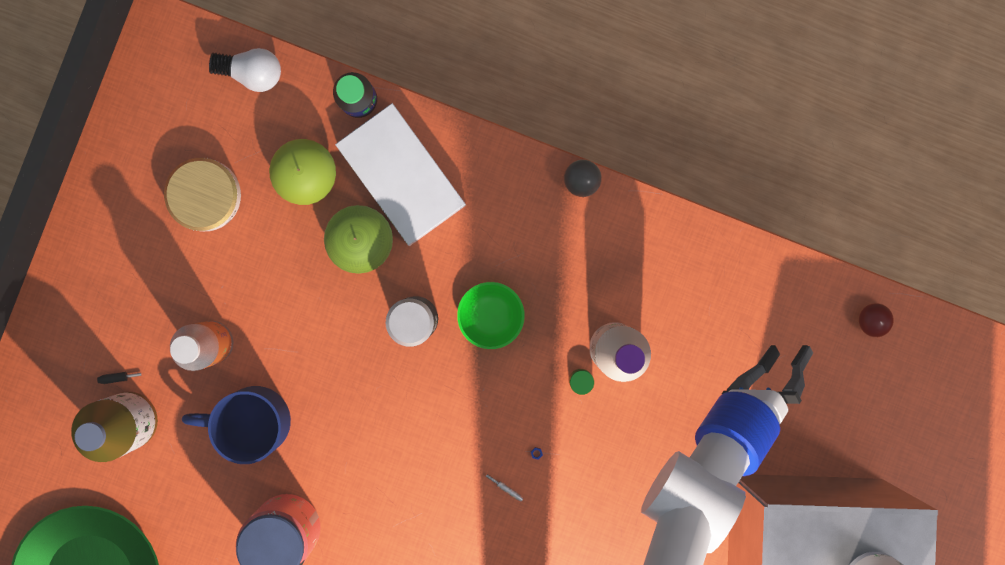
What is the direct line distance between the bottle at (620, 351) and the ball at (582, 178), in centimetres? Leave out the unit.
27
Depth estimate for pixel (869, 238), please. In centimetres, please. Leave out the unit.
276
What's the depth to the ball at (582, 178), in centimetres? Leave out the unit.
184
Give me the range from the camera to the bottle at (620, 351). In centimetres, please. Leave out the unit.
165
